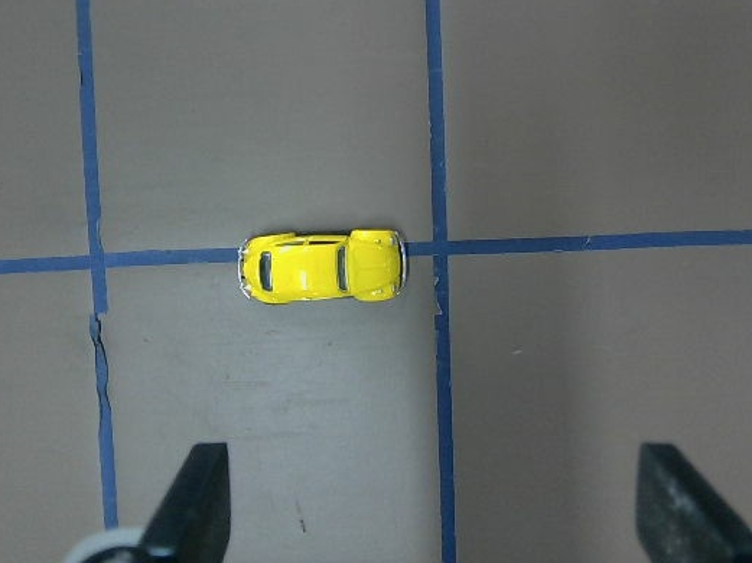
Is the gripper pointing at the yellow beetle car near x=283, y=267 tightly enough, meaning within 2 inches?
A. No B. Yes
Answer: A. No
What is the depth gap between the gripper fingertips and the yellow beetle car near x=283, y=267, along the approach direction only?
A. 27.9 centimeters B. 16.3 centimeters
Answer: A. 27.9 centimeters
